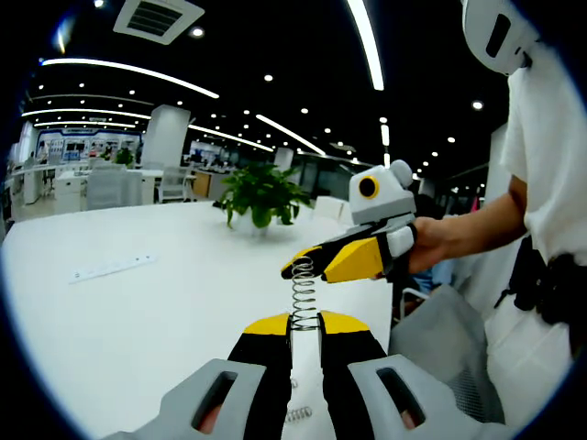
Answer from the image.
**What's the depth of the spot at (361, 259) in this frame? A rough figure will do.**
~0.14 m.

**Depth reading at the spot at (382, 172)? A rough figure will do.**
~0.21 m.

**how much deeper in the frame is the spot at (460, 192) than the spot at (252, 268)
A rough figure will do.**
~3.49 m.

